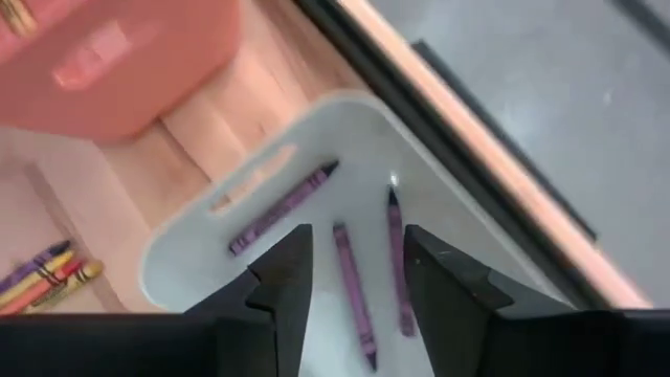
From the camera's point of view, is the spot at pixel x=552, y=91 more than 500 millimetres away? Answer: Yes
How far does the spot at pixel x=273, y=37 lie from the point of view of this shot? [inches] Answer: Looks like 10.1 inches.
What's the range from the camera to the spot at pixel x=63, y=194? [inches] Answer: It's 9.8 inches away.
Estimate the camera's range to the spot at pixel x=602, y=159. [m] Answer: 1.041 metres from the camera.
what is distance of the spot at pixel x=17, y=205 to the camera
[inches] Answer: Roughly 9.8 inches.
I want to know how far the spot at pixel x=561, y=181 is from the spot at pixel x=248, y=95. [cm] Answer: Approximately 109.8 centimetres.
